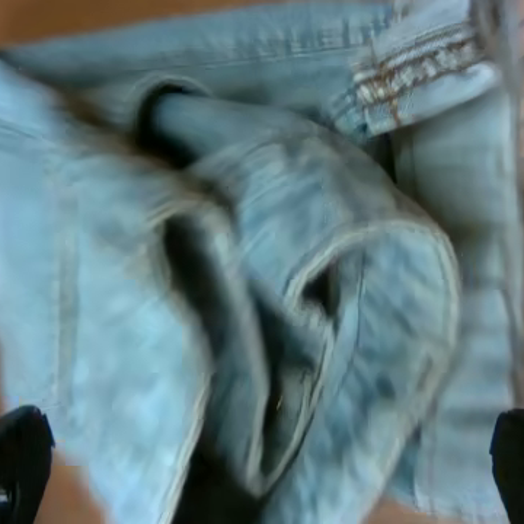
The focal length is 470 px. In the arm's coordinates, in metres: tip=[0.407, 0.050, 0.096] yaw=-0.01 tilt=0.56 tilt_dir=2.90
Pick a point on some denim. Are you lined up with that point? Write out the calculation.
Denim: pixel (240, 326)
Going straight down, the gripper lands at: (381, 317)
Offset right in the image ≈ -0.039 m
Offset up in the image ≈ -0.005 m
Image right, in the arm's axes = (cos(yaw), sin(yaw)) = (cos(-0.01), sin(-0.01)) = (1.000, -0.010)
Image up, in the arm's axes = (-sin(yaw), cos(yaw)) = (0.010, 1.000)
Move = offset right * image right + offset up * image up = -0.039 * (1.000, -0.010) + (-0.005) * (0.010, 1.000) = (-0.039, -0.005) m
Goal = tip + move = (0.407, 0.050) + (-0.039, -0.005) = (0.368, 0.045) m
Length of the move = sqrt((-0.039)^2 + (-0.005)^2) = 0.039 m
Lined up (within 0.02 m)? 0.039 >= 0.02, so no
